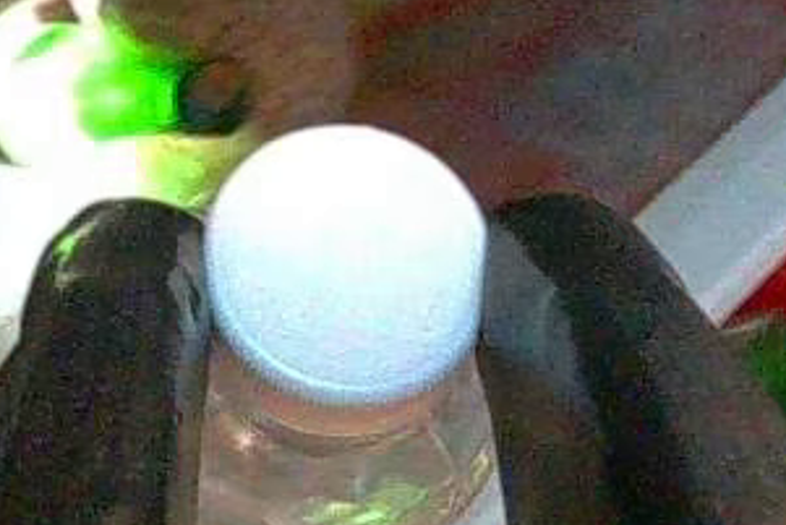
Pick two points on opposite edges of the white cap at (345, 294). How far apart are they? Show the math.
Actual span ≈ 2.9 cm
Edge pixels: (345, 126), (345, 432)
Span in pixels = 432 - 126 = 306 px
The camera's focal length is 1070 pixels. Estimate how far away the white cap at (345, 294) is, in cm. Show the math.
Depth = focal length · actual span / span in pixels = 1070 · 2.9 / 306 = 10.1 cm
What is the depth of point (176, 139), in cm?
40.4
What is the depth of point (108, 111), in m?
0.427
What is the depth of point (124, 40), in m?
0.405
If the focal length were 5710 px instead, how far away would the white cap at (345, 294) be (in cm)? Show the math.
Depth = focal length · actual span / span in pixels = 5710 · 2.9 / 306 = 54.1 cm
